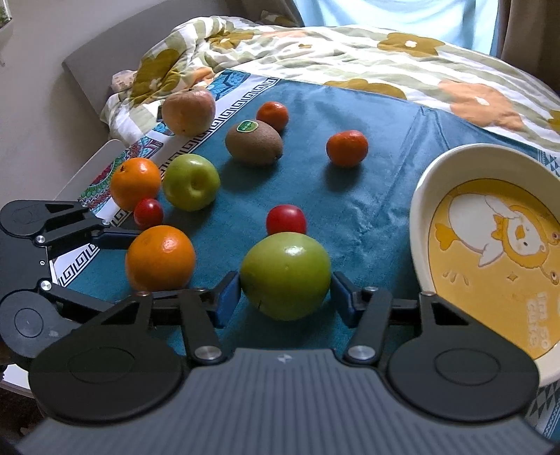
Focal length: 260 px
1. Looking at the green apple at (284, 275), how wide is it?
About 4.7 centimetres
2. Depth of the green apple at (284, 275) from the viewer?
About 12.2 centimetres
3. how far is the smaller orange at (347, 147) from the green apple at (284, 275) in real life
About 14.2 centimetres
4. What's the camera's distance to the smaller orange at (347, 147)?
About 21.8 centimetres
